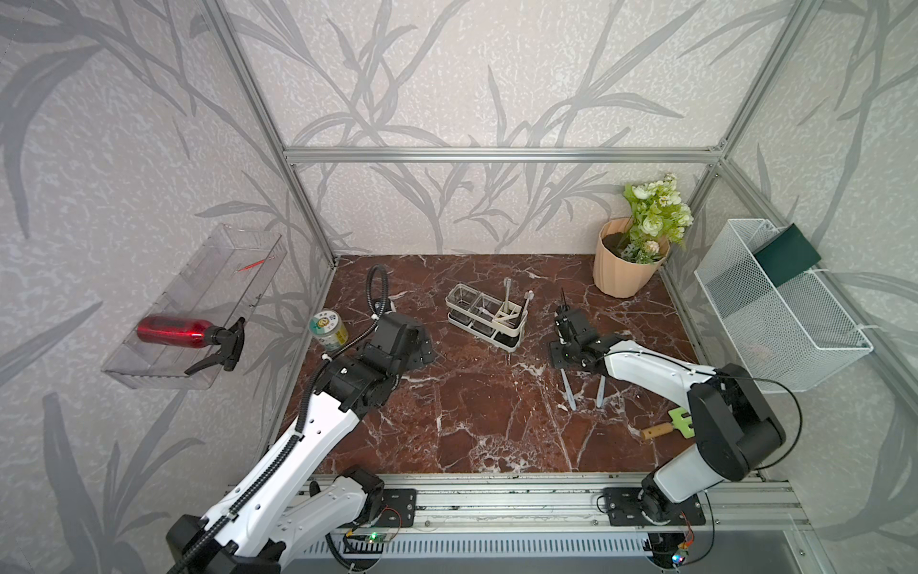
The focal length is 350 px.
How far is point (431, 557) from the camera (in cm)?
70.4
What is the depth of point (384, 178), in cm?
103.9
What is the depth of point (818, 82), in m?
0.714
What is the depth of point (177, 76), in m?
0.658
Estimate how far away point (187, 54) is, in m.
0.677
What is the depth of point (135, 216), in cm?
57.6
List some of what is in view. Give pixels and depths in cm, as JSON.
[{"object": "green white artificial flowers", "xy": [661, 220], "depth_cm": 93.4}, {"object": "small green tin can", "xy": [327, 327], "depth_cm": 95.1}, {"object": "beige ribbed flower pot", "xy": [615, 275], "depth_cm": 102.5}, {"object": "red spray bottle", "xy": [176, 332], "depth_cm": 55.4}, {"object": "aluminium frame", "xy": [729, 178], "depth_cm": 94.8}, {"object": "aluminium mounting rail", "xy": [564, 503], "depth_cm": 76.5}]
